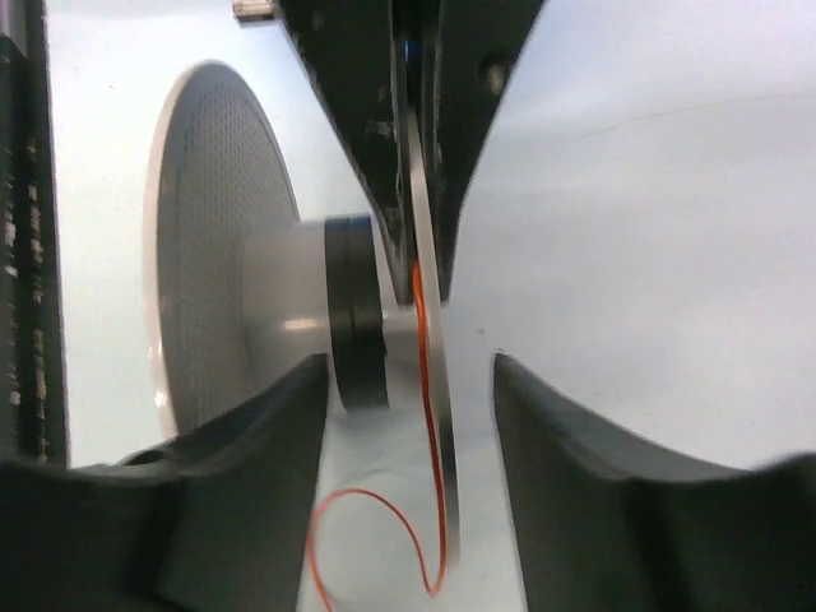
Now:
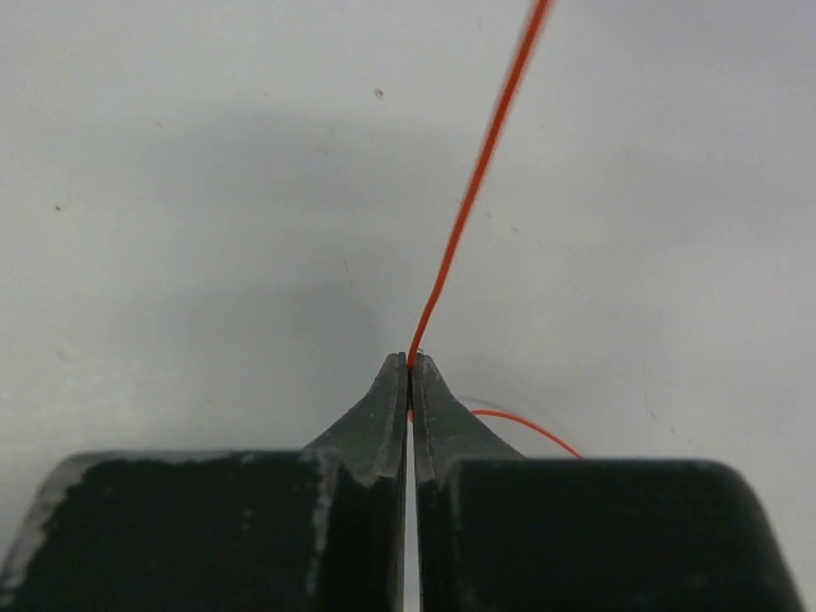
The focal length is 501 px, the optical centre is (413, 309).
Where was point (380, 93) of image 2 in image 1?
[489, 336]
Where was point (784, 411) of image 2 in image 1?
out of view
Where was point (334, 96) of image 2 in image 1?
[462, 348]
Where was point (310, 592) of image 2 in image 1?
on the gripper
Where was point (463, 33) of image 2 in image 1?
[535, 276]
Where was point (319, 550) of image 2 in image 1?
on the gripper
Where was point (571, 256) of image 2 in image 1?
[655, 407]
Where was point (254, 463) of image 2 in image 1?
on the gripper
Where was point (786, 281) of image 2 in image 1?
out of view
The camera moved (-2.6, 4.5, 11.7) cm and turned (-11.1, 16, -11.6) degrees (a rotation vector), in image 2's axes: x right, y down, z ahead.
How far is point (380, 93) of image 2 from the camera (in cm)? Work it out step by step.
Match in image 1: (489, 336)
Lens distortion: small
Corrected for the turn = (489, 336) rotated by (11.1, -16, 11.6) degrees = (352, 239)
Shift in y = 239 - 93 = 146 px
Pixels from centre = 239 - 309 = -70 px
Depth = (focal length * move down - pixels from centre * move ahead) / shift = (501 * 4.5 - (-70) * 11.7) / 146 = (2254.5 - (-819)) / 146 = 3073.5 / 146 = 21.1 cm
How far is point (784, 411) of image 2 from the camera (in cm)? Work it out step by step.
Match in image 1: out of view, so can't triangulate
Estimated depth ≈ 32.8 cm
